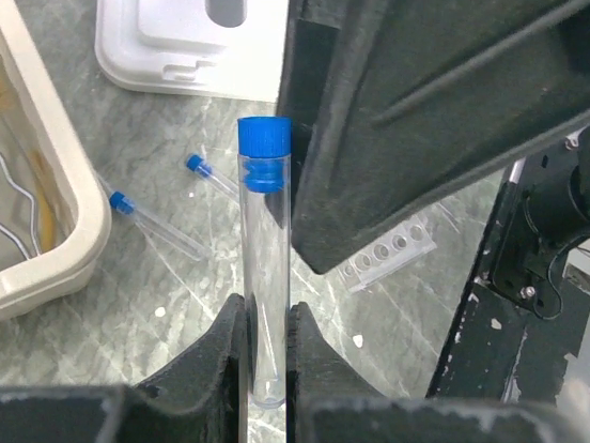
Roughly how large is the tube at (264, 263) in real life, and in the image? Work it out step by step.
Real span ≈ 7.7 cm
Endpoints: (264, 117), (264, 408)
Span in pixels = 408 − 117 = 291 px
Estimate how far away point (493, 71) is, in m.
0.096
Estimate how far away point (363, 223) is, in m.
0.105
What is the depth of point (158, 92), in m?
0.391
